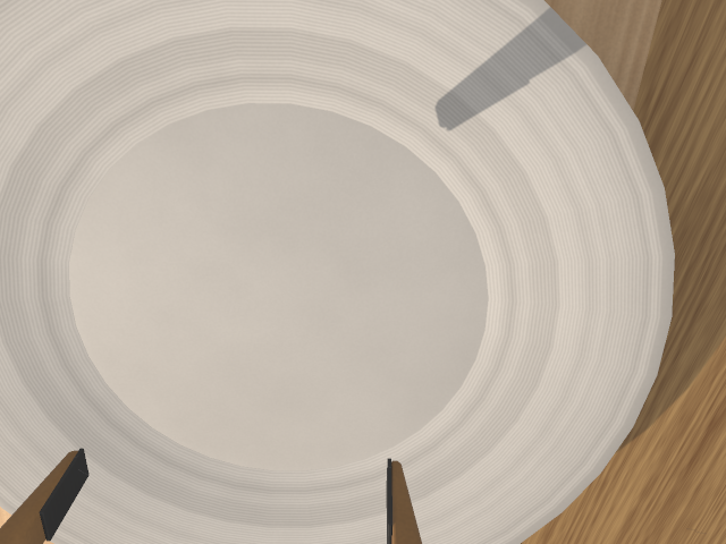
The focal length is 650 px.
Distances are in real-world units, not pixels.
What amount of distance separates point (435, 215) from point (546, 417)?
0.243 feet

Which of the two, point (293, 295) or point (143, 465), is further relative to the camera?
point (143, 465)

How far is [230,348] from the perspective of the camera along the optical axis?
203mm

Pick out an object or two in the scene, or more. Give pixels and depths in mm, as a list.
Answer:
- plate (319, 266): 190 mm

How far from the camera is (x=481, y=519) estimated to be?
0.217 meters

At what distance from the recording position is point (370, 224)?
18.5cm

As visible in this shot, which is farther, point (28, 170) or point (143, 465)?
point (143, 465)

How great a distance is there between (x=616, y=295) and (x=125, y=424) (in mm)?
159

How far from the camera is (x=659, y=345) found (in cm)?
18.2

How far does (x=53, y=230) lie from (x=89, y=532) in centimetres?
10.4

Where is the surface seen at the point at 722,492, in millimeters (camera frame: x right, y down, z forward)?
(131, 80, 236)

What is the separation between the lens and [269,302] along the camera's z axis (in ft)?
0.641

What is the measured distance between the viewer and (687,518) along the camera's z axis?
0.241 meters

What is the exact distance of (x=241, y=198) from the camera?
0.181m

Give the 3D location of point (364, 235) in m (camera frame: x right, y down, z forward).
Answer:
(0.000, -0.011, 0.186)

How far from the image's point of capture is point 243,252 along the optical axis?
0.188 m

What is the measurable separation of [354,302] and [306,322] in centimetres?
1.6

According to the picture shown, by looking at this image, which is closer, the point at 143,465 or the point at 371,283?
the point at 371,283
